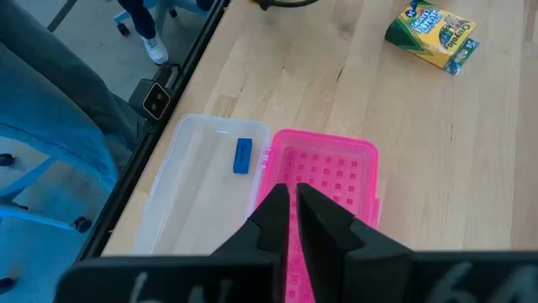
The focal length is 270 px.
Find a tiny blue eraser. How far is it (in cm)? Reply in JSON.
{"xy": [244, 151], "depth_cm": 37.7}
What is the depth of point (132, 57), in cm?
153.6
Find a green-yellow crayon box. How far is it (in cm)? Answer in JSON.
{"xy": [430, 32], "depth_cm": 38.8}
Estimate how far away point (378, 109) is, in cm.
38.6
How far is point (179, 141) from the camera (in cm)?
40.7
